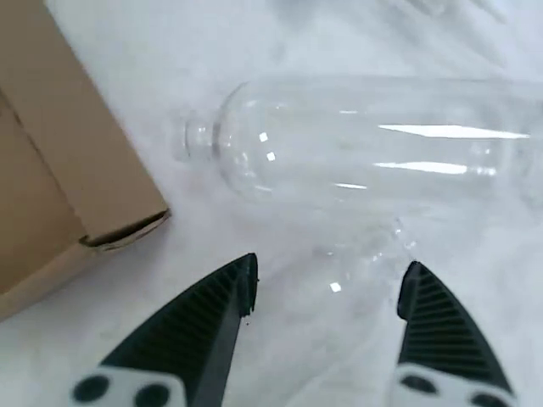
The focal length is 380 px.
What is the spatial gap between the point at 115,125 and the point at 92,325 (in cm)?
10.4

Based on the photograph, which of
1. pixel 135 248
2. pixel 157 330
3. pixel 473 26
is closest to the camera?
pixel 157 330

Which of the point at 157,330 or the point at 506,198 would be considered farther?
the point at 506,198

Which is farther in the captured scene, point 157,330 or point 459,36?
point 459,36

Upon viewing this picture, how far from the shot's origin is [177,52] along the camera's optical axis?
15.6 cm

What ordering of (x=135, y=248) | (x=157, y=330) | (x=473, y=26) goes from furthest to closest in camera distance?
(x=135, y=248)
(x=473, y=26)
(x=157, y=330)

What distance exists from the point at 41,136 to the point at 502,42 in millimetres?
155

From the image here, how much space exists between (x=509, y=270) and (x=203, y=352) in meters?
0.119

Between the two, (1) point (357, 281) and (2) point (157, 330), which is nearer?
(2) point (157, 330)

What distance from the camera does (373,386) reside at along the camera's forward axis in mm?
165

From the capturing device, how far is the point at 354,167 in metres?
0.149

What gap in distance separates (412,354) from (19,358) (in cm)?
21.7

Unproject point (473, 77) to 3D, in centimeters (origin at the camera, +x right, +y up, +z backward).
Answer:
(6.8, 4.4, -13.5)

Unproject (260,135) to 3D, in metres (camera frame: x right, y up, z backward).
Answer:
(-0.007, 0.028, -0.155)

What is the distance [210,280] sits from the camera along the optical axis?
115 millimetres

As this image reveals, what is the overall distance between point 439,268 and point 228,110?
0.342 feet

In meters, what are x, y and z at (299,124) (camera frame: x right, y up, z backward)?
(0.008, 0.032, -0.151)

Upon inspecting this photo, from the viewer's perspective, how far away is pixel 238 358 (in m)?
0.177

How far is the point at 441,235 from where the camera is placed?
0.480 feet

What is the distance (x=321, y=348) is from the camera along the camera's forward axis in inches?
6.58

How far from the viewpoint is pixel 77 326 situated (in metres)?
0.197

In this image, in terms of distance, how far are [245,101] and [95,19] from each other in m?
0.072

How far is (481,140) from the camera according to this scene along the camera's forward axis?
0.138 metres
